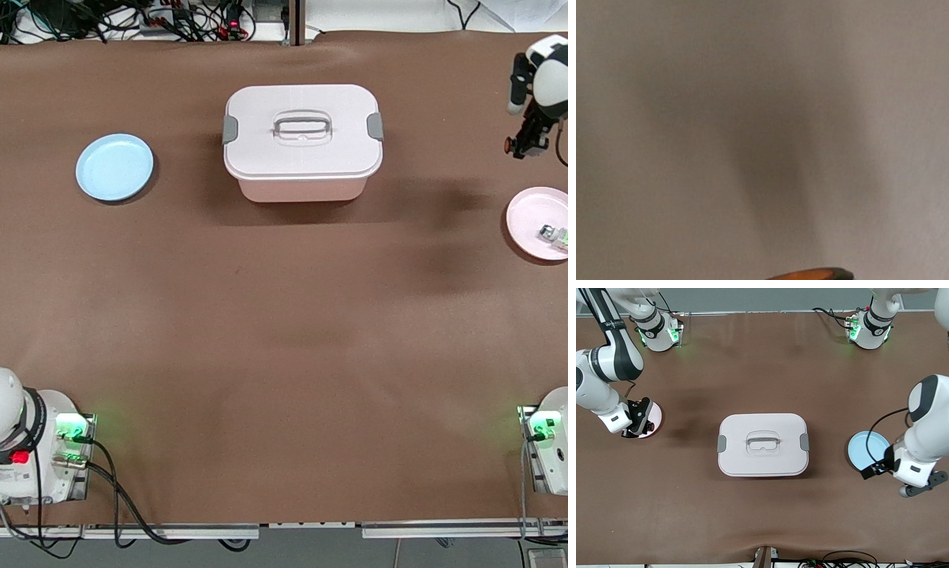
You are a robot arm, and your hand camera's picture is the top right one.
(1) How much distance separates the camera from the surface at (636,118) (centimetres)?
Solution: 33.3
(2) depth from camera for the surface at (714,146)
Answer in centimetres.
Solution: 32.2
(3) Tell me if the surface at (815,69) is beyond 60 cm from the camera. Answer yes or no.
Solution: no
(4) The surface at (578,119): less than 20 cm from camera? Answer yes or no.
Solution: no
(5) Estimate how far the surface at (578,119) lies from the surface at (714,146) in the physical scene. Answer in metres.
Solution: 0.089
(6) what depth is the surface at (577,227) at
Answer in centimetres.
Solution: 34.1
